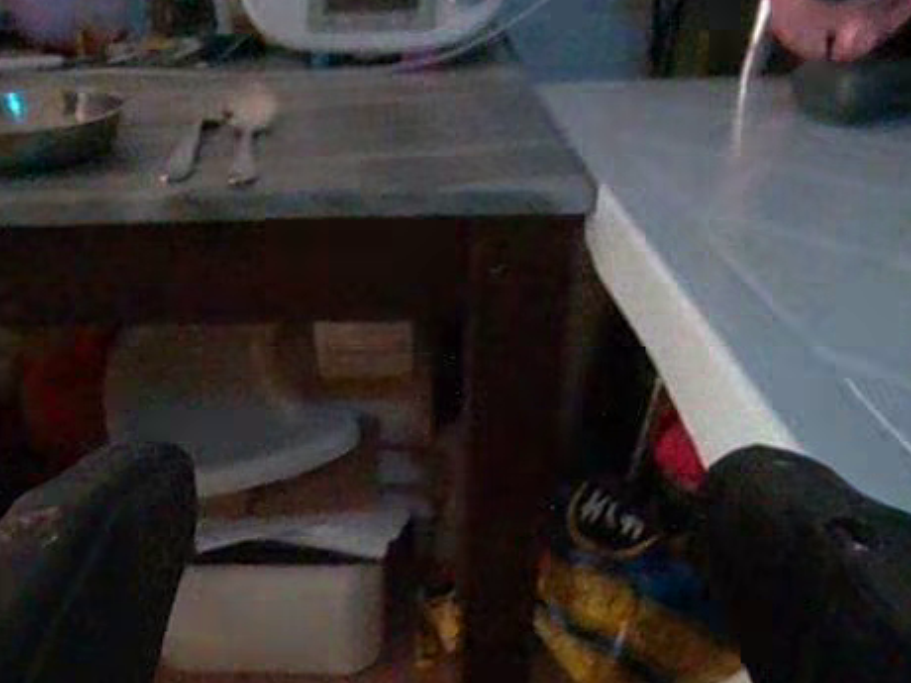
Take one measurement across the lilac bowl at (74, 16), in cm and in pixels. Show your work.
Real span ≈ 13.4 cm
Opposite edges: (13, 19), (128, 15)
Span in pixels = √((128 − 13)² + (19 − 15)²) = 115 px
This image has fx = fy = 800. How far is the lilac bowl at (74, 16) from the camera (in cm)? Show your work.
Depth = focal length × real span ÷ span in pixels = 800 × 13.4 ÷ 115 = 93.2 cm
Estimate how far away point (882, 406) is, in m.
0.231
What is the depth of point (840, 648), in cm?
7.1
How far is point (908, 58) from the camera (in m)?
0.525
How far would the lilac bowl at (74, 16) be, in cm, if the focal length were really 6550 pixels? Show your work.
Depth = focal length × real span ÷ span in pixels = 6550 × 13.4 ÷ 115 = 763.2 cm
